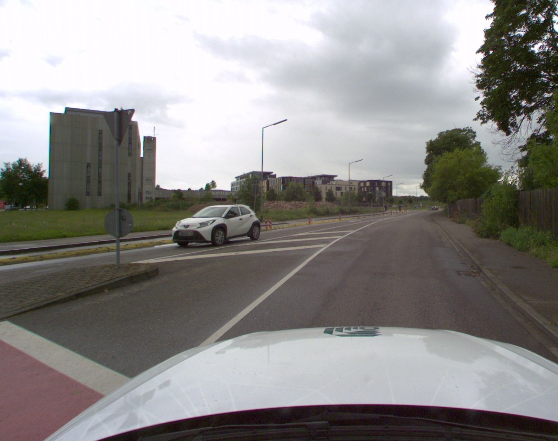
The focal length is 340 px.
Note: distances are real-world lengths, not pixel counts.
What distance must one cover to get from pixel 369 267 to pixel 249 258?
3.21 metres

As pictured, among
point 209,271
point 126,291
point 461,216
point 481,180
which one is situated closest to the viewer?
point 126,291

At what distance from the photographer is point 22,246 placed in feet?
47.0

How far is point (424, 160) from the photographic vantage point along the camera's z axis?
57896 mm

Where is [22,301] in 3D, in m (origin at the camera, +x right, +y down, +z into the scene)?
(-3.47, 1.09, 5.69)

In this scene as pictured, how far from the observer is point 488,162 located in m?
38.6

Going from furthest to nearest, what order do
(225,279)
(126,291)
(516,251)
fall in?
(516,251) > (225,279) > (126,291)

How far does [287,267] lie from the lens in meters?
8.25

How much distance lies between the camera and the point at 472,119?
22367 mm

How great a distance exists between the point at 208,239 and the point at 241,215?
1.87 metres

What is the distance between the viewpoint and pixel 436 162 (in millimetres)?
43945

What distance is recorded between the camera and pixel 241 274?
7.49m

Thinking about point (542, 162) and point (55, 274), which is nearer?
point (55, 274)

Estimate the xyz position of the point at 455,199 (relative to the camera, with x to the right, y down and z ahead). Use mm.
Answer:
(20337, -2262, 35891)

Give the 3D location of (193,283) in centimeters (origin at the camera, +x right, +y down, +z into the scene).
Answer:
(-146, 111, 670)

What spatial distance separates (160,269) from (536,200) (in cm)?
1189

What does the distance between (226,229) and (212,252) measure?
8.33ft

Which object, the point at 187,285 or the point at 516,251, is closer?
the point at 187,285

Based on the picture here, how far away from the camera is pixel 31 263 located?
1036 centimetres

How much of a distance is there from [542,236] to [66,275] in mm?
11990

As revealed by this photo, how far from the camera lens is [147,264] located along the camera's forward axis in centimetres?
799

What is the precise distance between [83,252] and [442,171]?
3689 centimetres
